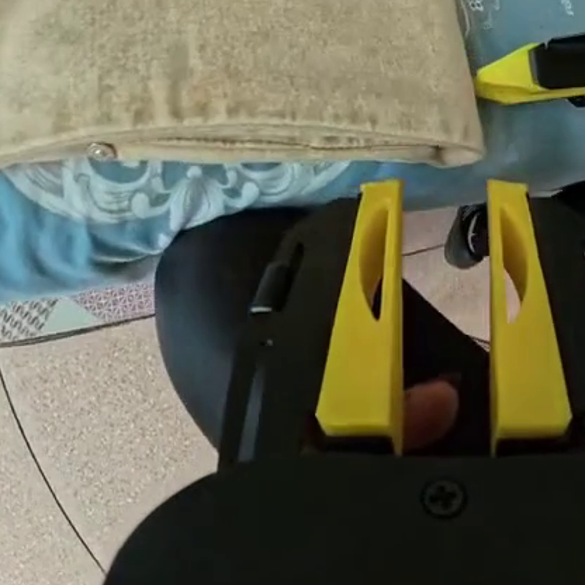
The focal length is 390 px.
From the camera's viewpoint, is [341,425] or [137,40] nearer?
[341,425]

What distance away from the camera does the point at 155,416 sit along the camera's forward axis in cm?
74.5

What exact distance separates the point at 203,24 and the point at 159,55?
2.6 centimetres

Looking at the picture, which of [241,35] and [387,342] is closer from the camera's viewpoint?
[387,342]

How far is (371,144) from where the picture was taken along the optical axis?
191 millimetres

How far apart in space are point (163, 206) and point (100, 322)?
1.857ft

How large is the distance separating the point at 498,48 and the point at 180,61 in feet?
0.77

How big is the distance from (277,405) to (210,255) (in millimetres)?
145

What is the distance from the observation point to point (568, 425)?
5.7 cm

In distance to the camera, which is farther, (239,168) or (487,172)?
(487,172)

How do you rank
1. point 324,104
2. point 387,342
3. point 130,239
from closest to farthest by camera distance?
1. point 387,342
2. point 324,104
3. point 130,239

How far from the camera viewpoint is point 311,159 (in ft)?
0.62

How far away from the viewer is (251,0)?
16.1 centimetres

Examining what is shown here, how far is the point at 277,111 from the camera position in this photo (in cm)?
17.0

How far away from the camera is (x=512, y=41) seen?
9.20 inches

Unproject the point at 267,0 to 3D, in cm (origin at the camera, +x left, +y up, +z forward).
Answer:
(2.3, 13.8, 16.4)

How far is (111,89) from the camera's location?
140 millimetres

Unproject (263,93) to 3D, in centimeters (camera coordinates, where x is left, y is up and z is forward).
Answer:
(1.8, 8.7, 16.8)

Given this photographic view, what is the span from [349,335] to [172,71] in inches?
5.29

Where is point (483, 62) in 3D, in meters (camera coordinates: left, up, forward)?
(-0.128, 0.164, 0.226)

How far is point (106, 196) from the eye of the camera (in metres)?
0.18

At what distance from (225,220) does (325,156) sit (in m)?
0.06

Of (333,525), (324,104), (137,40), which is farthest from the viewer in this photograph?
(324,104)
